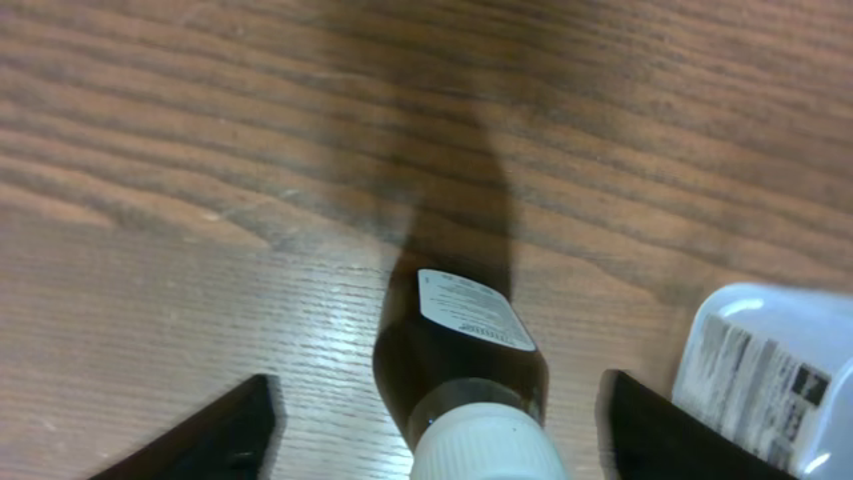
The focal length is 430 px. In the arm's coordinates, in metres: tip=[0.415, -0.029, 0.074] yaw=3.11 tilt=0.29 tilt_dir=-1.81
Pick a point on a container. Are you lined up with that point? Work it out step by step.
Container: pixel (763, 387)
Spot straight below the gripper: (425, 394)
Error right in the image ≈ 0.114 m
Error up in the image ≈ -0.021 m
Image right, in the arm's axes = (cos(yaw), sin(yaw)) = (cos(3.11), sin(3.11)) = (-1.000, 0.032)
Image up, in the arm's axes = (-sin(yaw), cos(yaw)) = (-0.032, -1.000)
Move = error right · image right + error up · image up = 0.114 · (-1.000, 0.032) + (-0.021) · (-0.032, -1.000) = (-0.113, 0.025) m
Target = tip + move = (0.415, -0.029) + (-0.113, 0.025) = (0.302, -0.004) m
Distance to move = √((-0.113)² + 0.025²) = 0.116 m
Lined up (within 0.02 m)? 0.116 ≥ 0.02, so no
